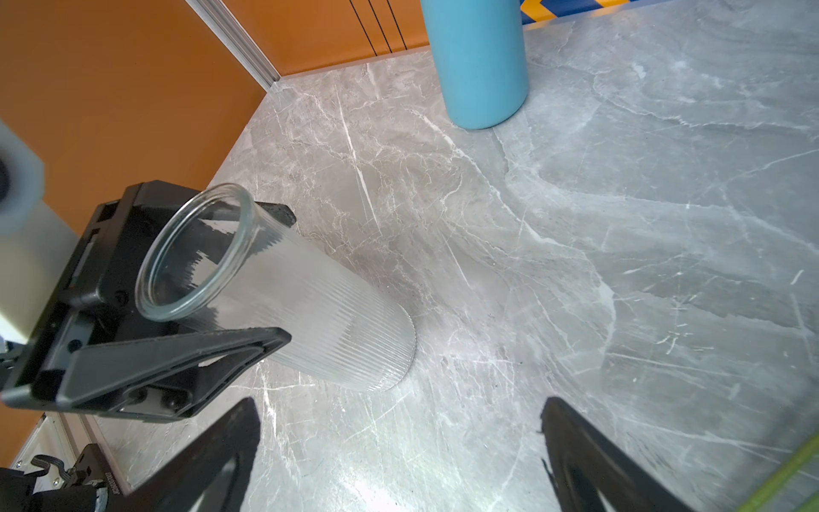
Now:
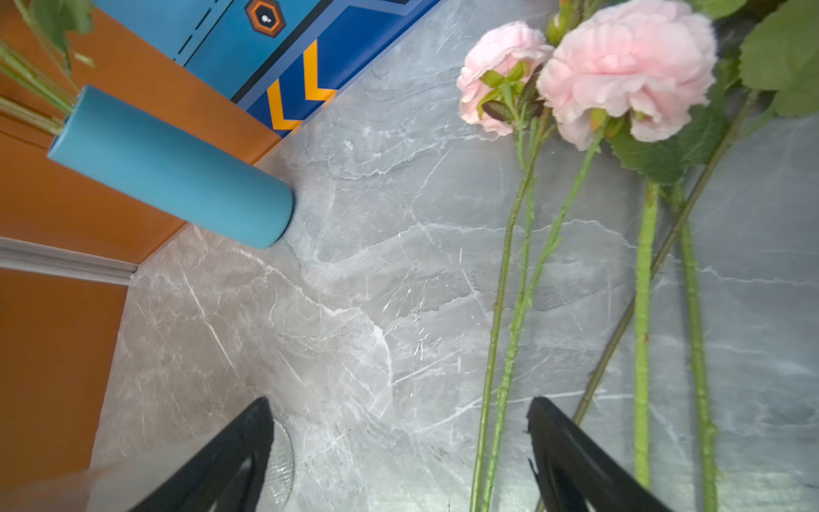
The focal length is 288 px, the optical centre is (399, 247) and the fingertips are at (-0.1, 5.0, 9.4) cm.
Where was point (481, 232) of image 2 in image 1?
out of view
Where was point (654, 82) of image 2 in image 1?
out of view
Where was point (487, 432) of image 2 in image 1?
[754, 485]
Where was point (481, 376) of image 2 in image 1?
[769, 424]
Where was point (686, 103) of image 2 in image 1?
out of view
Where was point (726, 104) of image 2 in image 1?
out of view
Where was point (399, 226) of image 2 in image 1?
[693, 197]
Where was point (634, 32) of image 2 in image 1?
out of view
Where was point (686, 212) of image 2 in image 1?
out of view
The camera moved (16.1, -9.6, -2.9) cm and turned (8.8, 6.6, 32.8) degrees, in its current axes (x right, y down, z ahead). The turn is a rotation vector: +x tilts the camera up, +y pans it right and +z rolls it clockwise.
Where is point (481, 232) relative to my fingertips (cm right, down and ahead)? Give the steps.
Match in image 1: out of view, so can't triangulate
Depth by eye ≈ 24.6 cm
Right of the camera = (x − centre x) × depth ÷ focal length = (481 − 399) × 24.6 ÷ 288 = 7.0 cm
Down from the camera = (y − centre y) × depth ÷ focal length = (232 − 247) × 24.6 ÷ 288 = -1.3 cm
Offset = (right, down, depth) − fingertips = (7.0, -1.3, 24.6) − (-0.1, 5.0, 9.4) = (7.1, -6.3, 15.2) cm
Between the fingers? no
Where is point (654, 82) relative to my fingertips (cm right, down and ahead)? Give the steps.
Match in image 1: out of view, so can't triangulate
Depth by eye ≈ 13.5 cm
Right of the camera ≈ 12.0 cm
Down from the camera ≈ -7.3 cm
Offset = (right, down, depth) − fingertips = (12.0, -7.3, 13.5) − (-0.1, 5.0, 9.4) = (12.1, -12.3, 4.1) cm
Between the fingers? no
